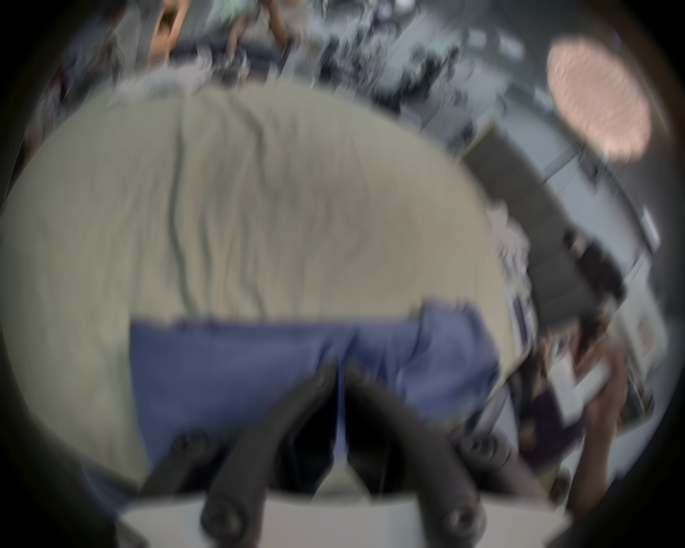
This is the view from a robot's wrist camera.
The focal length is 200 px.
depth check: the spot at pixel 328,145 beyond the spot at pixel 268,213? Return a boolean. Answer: True
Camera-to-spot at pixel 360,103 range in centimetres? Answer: 68.0 cm
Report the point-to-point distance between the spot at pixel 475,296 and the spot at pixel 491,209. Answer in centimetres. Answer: 58.2 cm
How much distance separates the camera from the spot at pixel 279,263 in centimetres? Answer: 20.4 cm
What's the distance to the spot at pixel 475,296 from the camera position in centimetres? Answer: 36.4 cm
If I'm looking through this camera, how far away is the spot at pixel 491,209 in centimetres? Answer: 68.7 cm
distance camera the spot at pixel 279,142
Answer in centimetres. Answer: 29.1 cm
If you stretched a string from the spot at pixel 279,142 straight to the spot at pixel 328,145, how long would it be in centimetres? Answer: 10.5 cm
